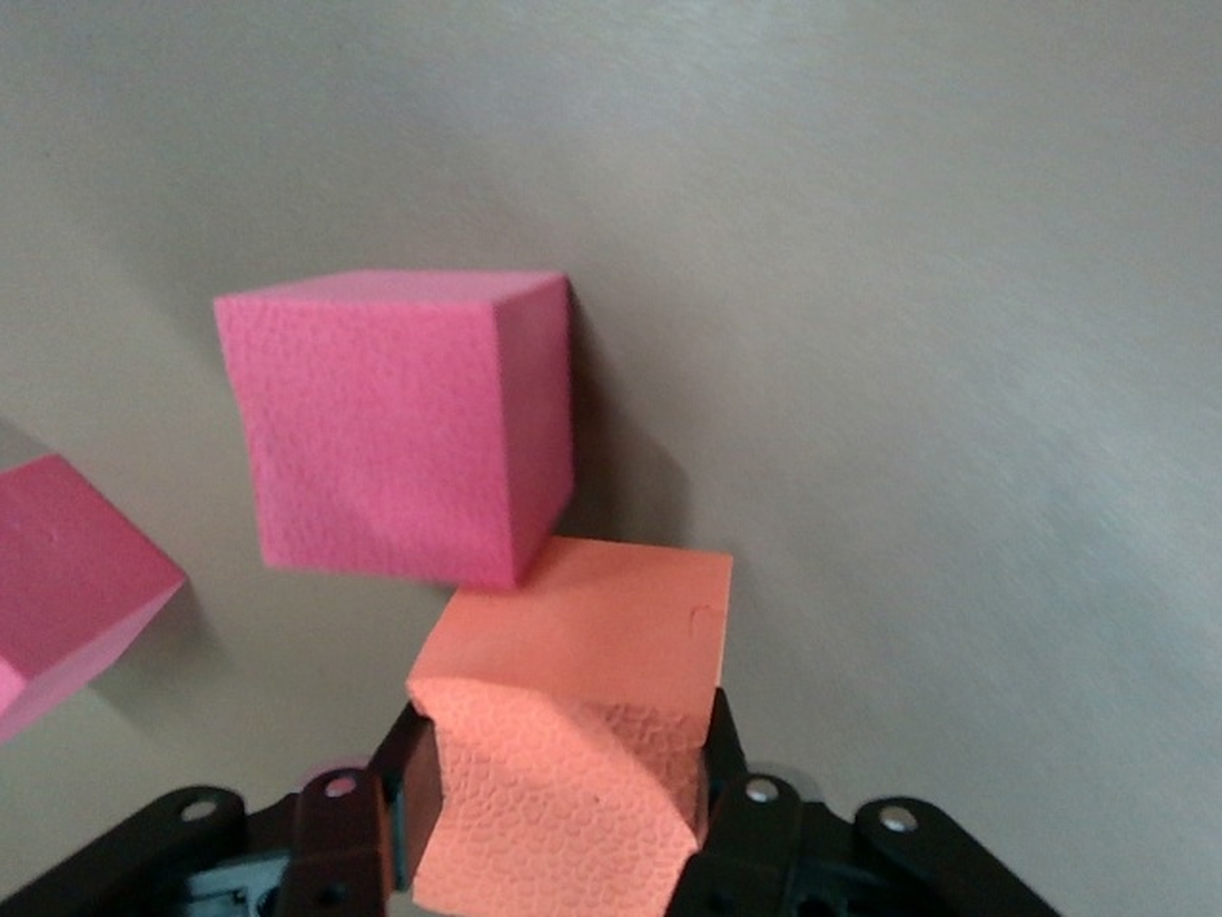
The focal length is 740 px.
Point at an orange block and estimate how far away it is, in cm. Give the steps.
Location: (566, 744)
Edges: (428, 719), (704, 745)
Span in pixels = sqrt((704 - 428)^2 + (745 - 719)^2) = 277 px
Physical span ≈ 5.3 cm
Depth = focal length * physical span / span in pixels = 740 * 5.3 / 277 = 14.2 cm
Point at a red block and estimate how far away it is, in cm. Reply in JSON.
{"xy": [400, 423], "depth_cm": 14.9}
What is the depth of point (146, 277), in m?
0.21
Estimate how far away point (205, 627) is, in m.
0.26
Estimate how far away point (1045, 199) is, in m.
0.17
